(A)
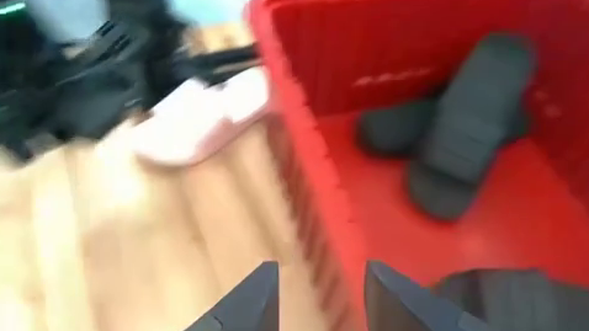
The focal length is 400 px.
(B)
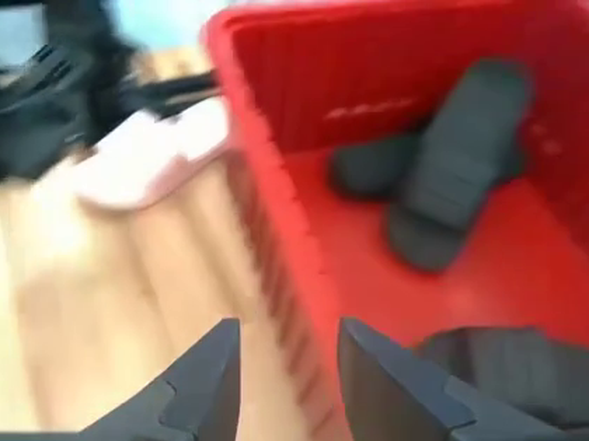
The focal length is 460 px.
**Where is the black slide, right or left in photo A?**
Right.

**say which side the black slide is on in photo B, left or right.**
Right.

